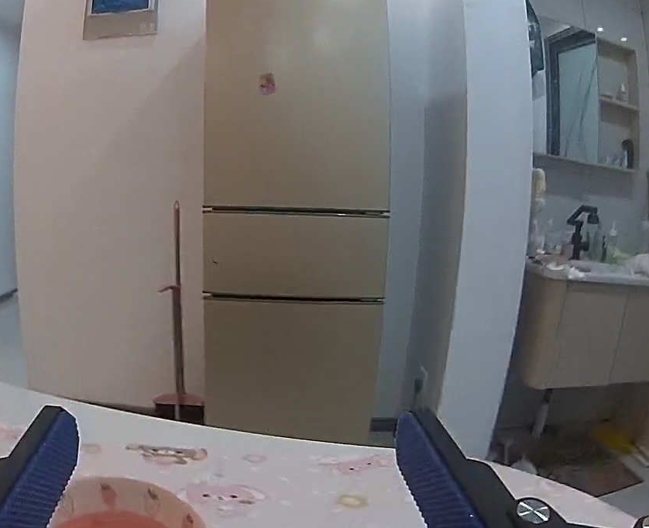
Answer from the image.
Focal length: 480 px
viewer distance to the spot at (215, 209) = 1.28 m
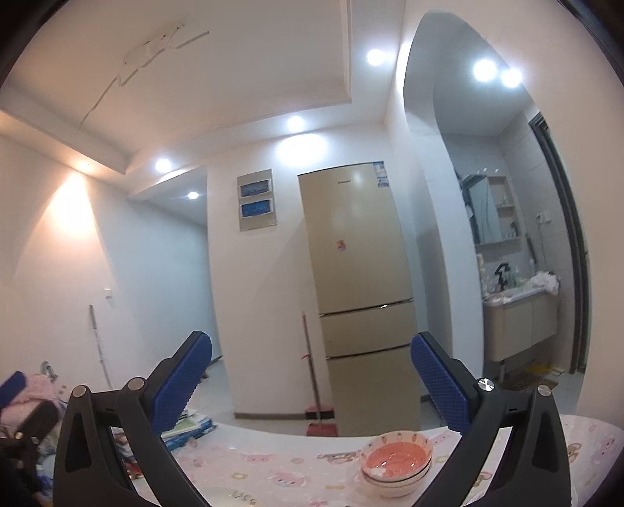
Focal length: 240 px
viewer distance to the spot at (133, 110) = 1.23 m
